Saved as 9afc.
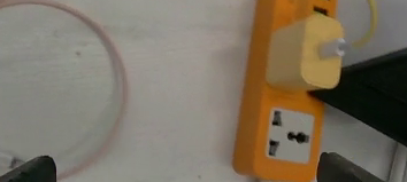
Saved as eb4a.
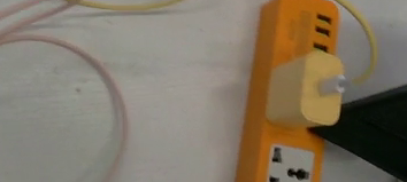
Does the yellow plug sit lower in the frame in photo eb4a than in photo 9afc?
Yes.

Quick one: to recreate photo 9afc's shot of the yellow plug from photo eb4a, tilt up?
No.

